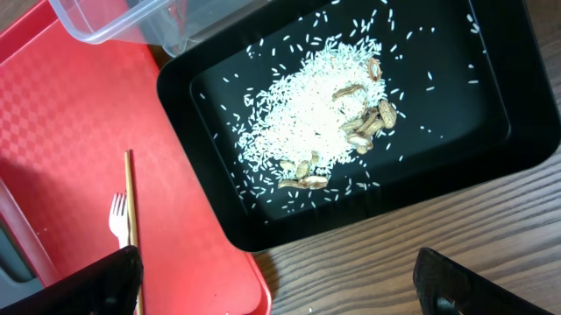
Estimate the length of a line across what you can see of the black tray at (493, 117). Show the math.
True span ≈ 27.2 cm
Edges: (186, 151), (534, 42)
Apparent span = √((534 - 186)² + (151 - 42)²) = 365 px
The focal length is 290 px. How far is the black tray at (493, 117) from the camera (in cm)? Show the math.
Depth = focal length × true span / apparent span = 290 × 27.2 / 365 = 21.6 cm
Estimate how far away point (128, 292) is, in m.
0.086
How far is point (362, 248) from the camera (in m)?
0.282
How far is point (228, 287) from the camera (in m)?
0.324
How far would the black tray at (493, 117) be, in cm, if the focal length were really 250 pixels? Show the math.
Depth = focal length × true span / apparent span = 250 × 27.2 / 365 = 18.6 cm
